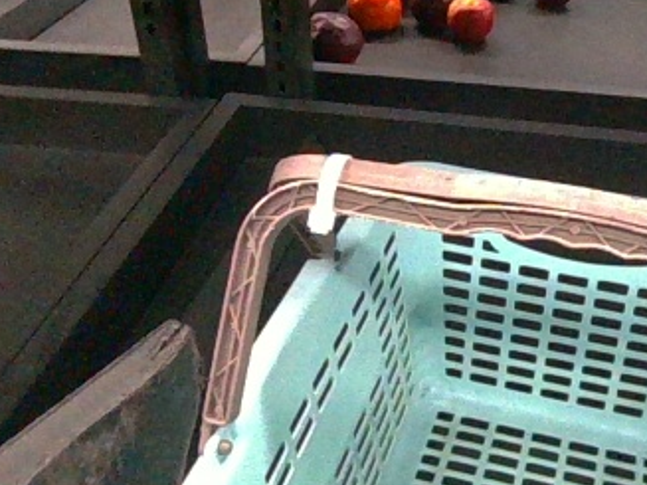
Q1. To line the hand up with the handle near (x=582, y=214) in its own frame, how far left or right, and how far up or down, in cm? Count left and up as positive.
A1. [-4.5, -9.3]

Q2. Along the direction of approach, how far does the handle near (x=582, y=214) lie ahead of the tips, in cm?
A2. 17.8

